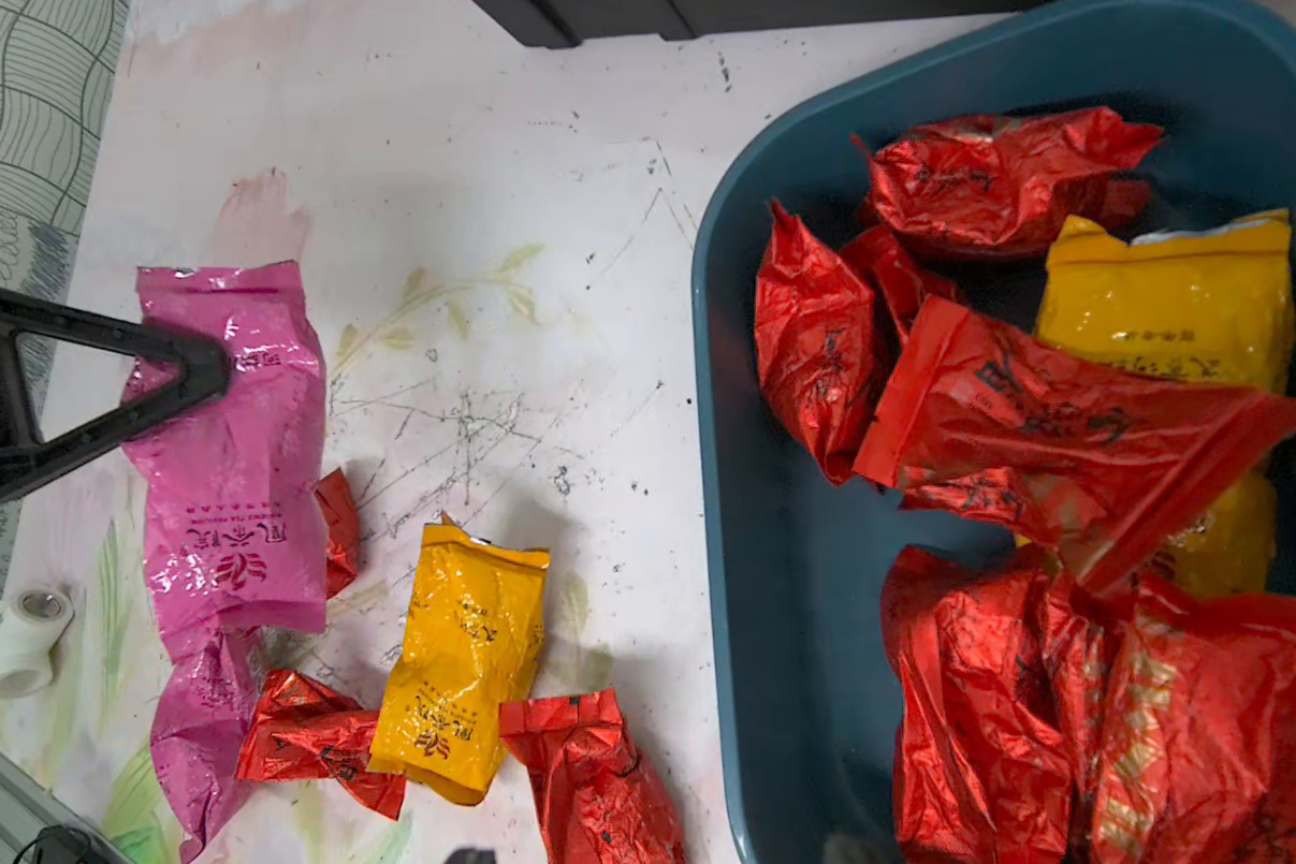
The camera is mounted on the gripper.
Should the white tape roll go left or right if it is to be horizontally centred in this photo? right
Where is the red tea bag at 600,796 relative to the white tape roll in the image, left or right? right
Seen from the wrist camera, is moving the white tape roll toward the yellow tea bag at 471,627 a move to the right or to the left? right
Imagine the robot picked up the yellow tea bag at 471,627 and placed it at the white tape roll. Would it have moved the object closer to the camera or farther from the camera? farther
Which direction on screen, down or up, brings the white tape roll to the red tea bag at 600,796? down
